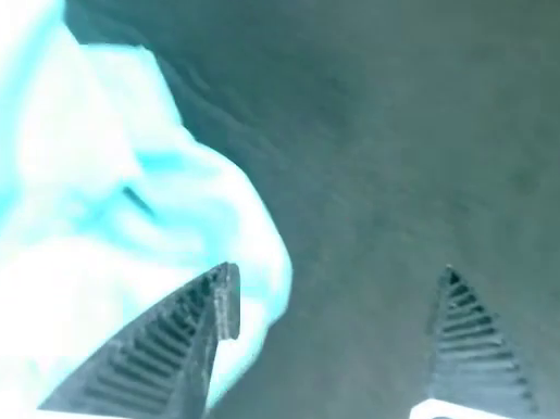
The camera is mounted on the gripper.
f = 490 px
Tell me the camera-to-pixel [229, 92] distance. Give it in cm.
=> Roughly 19.1 centimetres.
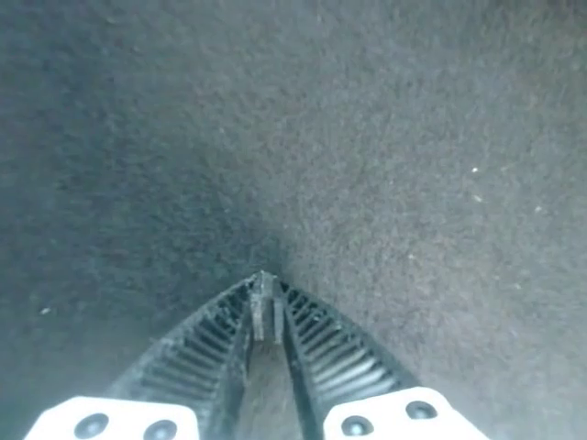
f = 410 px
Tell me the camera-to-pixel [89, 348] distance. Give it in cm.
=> Roughly 13.0 centimetres.
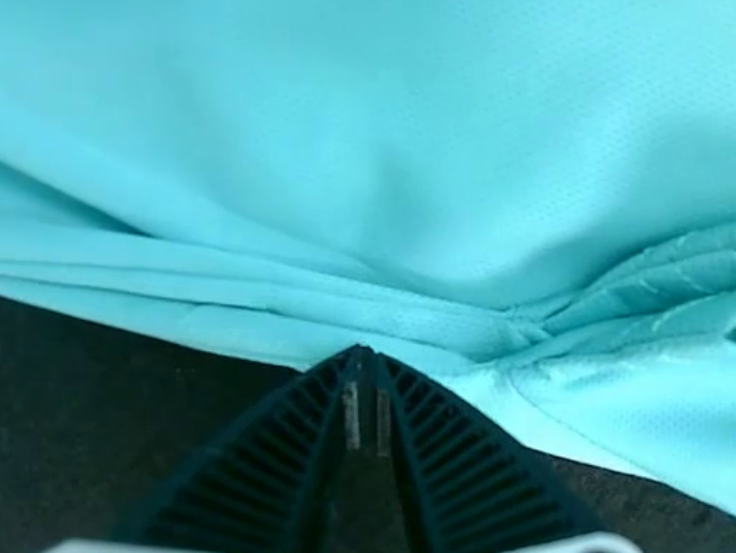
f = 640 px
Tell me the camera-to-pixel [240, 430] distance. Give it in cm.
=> Roughly 10.4 centimetres.
